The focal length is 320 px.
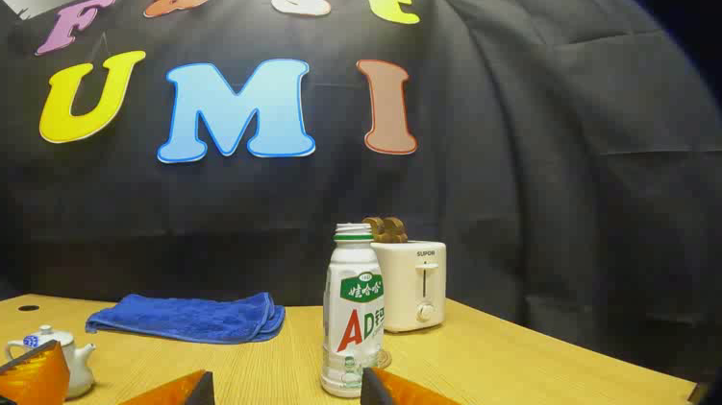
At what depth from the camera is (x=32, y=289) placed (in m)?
0.39

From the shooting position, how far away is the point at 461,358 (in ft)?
1.18

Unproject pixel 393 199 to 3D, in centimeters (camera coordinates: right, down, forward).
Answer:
(8.0, -1.0, 74.6)

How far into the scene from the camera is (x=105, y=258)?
0.50 m

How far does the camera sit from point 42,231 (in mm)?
438

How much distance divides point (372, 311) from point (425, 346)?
209 mm

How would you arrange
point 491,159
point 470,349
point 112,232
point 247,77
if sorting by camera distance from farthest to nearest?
point 491,159, point 247,77, point 112,232, point 470,349

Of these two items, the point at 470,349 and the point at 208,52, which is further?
the point at 208,52

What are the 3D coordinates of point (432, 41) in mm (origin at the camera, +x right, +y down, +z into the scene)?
(271, -607, 876)

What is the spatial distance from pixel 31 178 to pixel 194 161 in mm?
482

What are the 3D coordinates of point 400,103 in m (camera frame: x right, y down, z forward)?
(0.118, -0.304, 0.790)

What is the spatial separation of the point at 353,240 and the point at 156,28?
0.89 meters

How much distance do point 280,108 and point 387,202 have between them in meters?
0.35

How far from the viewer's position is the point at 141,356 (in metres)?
0.28

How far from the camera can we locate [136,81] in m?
0.56

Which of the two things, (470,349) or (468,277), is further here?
(468,277)

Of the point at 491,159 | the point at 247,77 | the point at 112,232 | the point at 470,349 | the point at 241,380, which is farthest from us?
the point at 491,159

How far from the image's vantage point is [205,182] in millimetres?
590

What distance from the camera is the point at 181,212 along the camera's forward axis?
1.864ft

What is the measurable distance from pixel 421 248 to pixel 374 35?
733mm

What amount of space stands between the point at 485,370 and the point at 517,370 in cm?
4.8

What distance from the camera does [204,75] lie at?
2.008ft

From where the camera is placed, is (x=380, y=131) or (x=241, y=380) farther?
(x=380, y=131)
